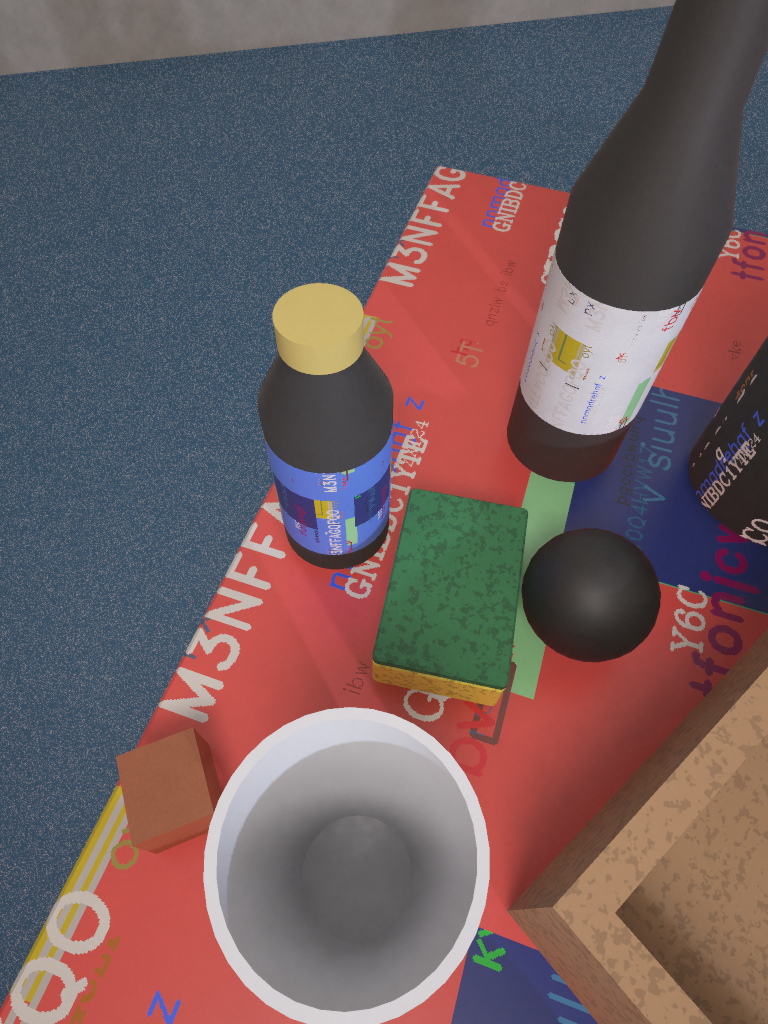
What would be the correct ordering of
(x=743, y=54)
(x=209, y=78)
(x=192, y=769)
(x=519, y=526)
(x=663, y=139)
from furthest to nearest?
1. (x=209, y=78)
2. (x=519, y=526)
3. (x=192, y=769)
4. (x=663, y=139)
5. (x=743, y=54)

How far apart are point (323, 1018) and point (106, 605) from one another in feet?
3.32

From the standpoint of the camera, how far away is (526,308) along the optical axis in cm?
41.9

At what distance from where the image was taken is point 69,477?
1.19 m

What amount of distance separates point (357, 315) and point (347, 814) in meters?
0.19

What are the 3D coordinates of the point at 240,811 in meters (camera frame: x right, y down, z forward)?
(-0.037, 0.078, 0.173)

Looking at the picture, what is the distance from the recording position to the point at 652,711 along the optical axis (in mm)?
288

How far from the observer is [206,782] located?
9.53 inches

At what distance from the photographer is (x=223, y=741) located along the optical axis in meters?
0.28

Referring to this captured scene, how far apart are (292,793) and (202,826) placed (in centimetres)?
6.5

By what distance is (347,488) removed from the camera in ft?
0.86

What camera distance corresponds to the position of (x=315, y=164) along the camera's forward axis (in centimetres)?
169.8

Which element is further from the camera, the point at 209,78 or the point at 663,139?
the point at 209,78

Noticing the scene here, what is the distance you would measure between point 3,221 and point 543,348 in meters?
1.70

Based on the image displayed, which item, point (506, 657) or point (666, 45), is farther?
point (506, 657)

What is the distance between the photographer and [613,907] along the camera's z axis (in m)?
0.18

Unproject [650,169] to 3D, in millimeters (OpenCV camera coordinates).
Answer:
(87, -112, 218)
